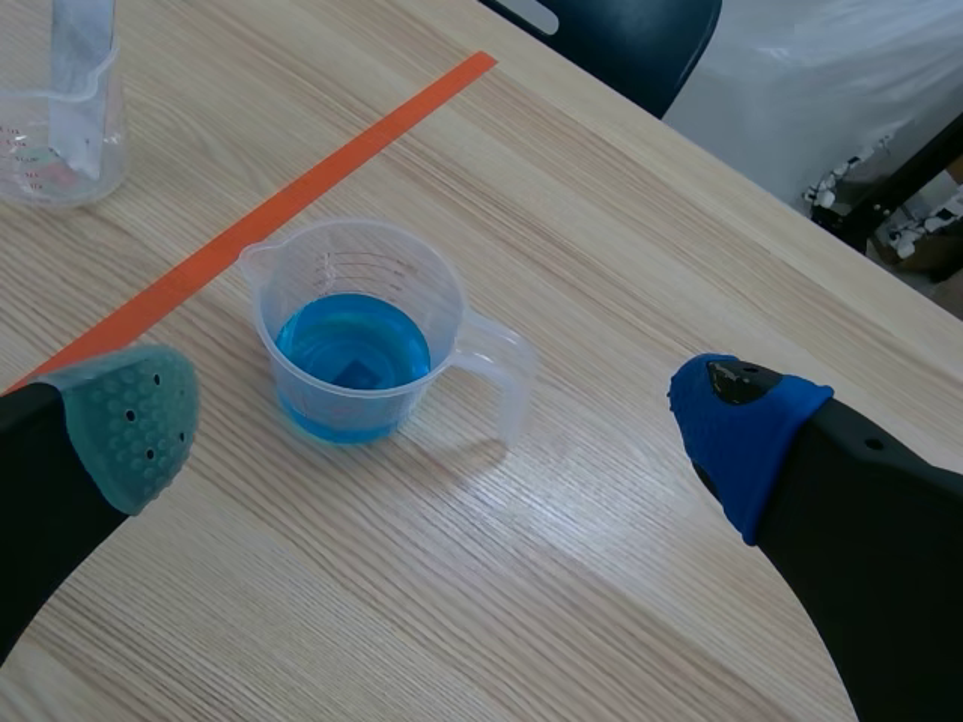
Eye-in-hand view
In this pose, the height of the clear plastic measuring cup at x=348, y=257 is 8.6 centimeters.
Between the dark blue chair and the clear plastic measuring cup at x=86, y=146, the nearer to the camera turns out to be the clear plastic measuring cup.
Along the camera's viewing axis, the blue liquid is 32.5 centimeters out.
